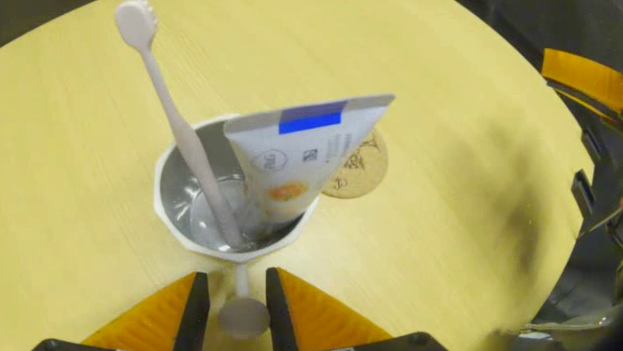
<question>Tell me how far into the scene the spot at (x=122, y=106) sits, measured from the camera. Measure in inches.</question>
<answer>roughly 9 in</answer>
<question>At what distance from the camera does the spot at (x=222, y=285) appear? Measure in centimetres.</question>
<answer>roughly 21 cm</answer>
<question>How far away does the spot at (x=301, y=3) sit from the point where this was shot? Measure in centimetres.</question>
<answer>roughly 37 cm</answer>
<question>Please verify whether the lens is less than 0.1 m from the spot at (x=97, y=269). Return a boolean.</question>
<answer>false</answer>
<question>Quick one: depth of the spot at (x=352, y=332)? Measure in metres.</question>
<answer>roughly 0.10 m</answer>
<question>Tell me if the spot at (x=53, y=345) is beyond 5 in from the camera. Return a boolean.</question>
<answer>false</answer>
